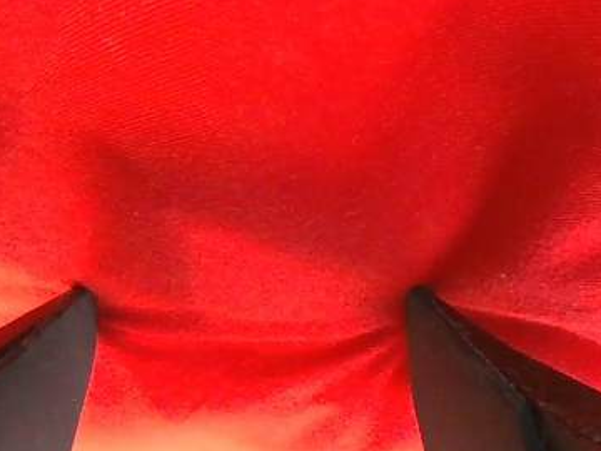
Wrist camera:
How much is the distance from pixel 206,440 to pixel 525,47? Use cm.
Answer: 12.7 cm
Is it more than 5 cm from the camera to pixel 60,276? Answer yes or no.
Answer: yes
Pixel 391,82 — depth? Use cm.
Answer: 9.8 cm
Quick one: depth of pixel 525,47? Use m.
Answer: 0.096 m
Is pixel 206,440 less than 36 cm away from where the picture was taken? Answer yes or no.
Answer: yes
